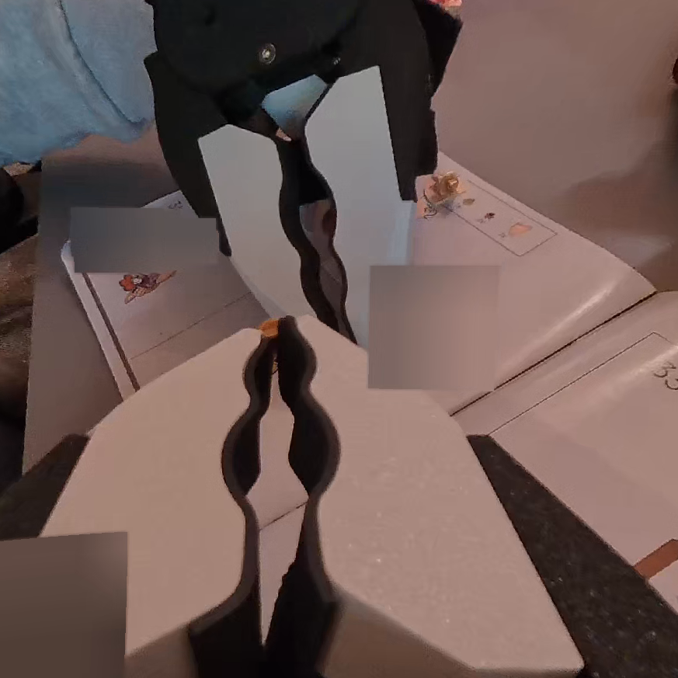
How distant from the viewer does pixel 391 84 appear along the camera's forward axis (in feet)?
0.64

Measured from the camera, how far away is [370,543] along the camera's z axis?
76 millimetres

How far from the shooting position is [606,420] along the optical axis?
0.19m

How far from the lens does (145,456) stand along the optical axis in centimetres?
8.7

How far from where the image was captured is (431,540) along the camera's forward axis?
0.08 meters

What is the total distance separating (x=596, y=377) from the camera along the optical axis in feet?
0.66

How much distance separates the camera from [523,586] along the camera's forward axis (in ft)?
0.24

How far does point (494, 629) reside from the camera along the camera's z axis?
0.07m

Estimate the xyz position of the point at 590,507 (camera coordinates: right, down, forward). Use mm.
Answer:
(67, 47, 174)

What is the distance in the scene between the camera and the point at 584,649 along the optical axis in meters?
0.07
